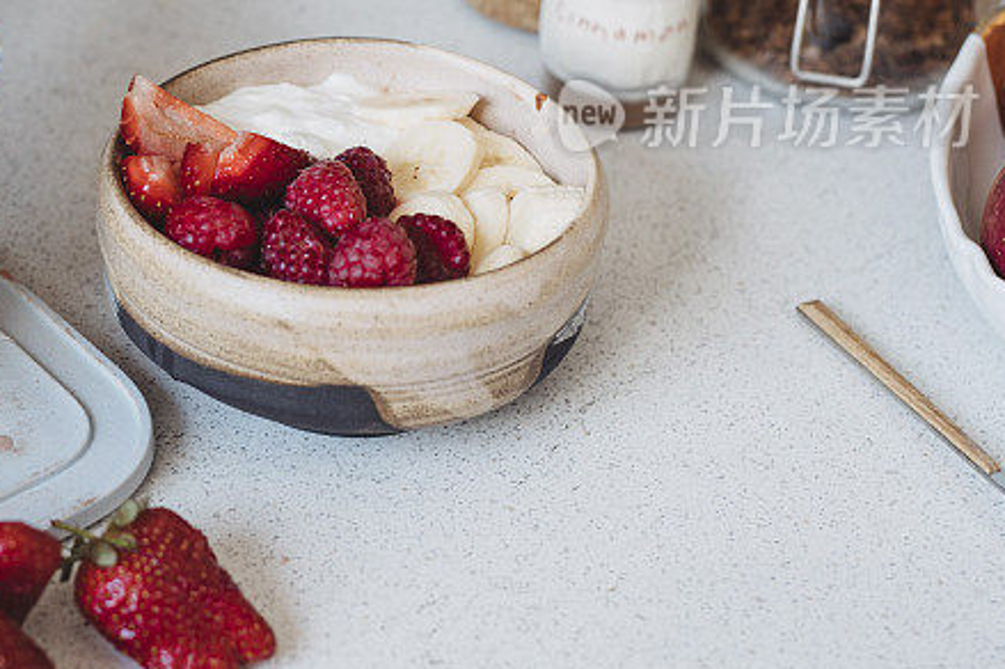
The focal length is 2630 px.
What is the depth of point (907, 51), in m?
0.908
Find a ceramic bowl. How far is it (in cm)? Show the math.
Location: (360, 324)
Edges: (117, 305), (598, 246)
Apparent span = sqrt((598 - 117)^2 + (305 - 246)^2) = 485 px
True span: about 13.7 cm
Depth = focal length * true span / apparent span = 2630 * 13.7 / 485 = 74.3 cm
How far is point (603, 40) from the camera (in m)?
0.896
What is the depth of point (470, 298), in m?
0.728
